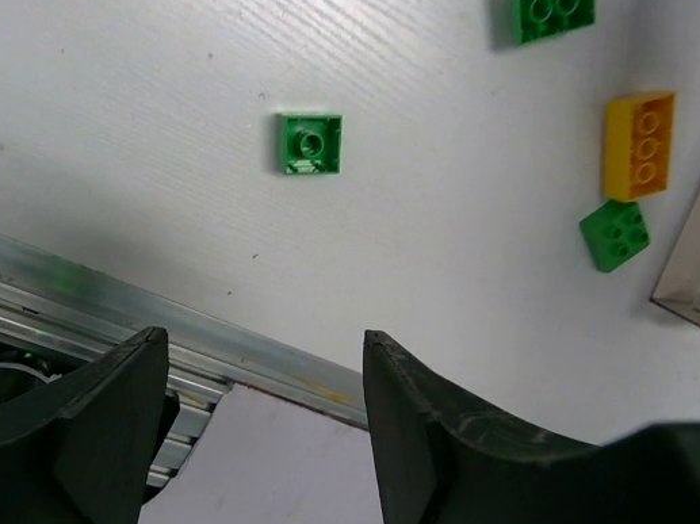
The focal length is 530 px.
Prompt: From the camera's view, which way would the green brick at column 612, row 229 have to be slid to move it away from the gripper, right or left?
Response: Right

Prompt: Which has less clearance from the photo's top edge, the green brick at column 612, row 229 or the orange-yellow brick at column 639, row 119?
Response: The orange-yellow brick

Prompt: Scanning the photo bottom row first and moving up, which gets encountered later, the green brick at column 612, row 229 or the orange-yellow brick at column 639, row 119?
Response: The orange-yellow brick

